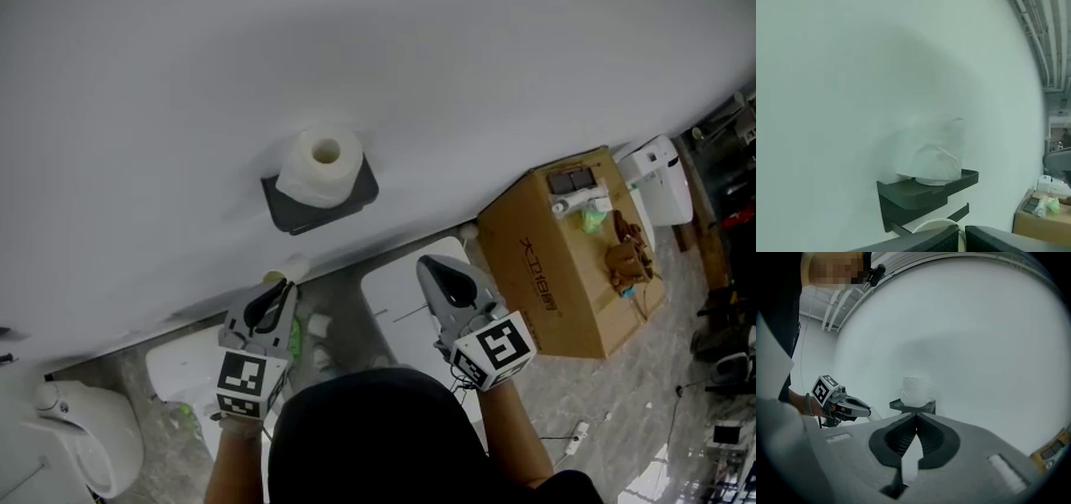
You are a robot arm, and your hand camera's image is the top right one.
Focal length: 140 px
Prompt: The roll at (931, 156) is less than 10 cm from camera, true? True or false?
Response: false

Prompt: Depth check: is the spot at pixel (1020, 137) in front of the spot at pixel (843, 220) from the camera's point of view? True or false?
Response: false

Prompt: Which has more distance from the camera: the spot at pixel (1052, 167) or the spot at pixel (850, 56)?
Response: spot at pixel (850, 56)

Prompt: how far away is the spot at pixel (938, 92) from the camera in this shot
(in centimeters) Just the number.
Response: 35.1

